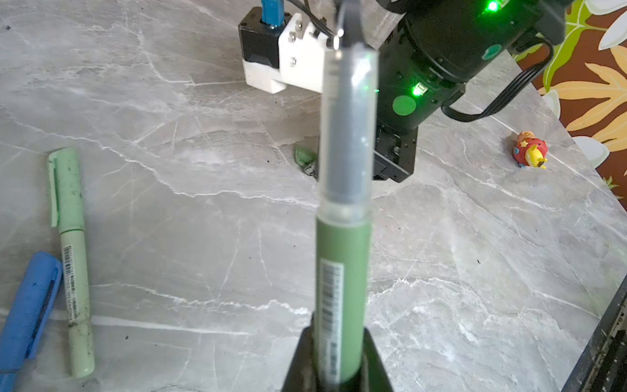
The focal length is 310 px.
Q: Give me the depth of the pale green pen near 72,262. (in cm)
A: Somewhere near 20.6 cm.
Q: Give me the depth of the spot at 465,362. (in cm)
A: Somewhere near 29.0 cm.
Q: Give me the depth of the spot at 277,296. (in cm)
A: Somewhere near 25.2 cm.
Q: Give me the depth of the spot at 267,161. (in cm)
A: Somewhere near 29.4 cm.
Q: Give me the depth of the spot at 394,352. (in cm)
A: Somewhere near 27.0 cm.
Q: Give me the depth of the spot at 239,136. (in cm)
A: Somewhere near 29.3 cm.
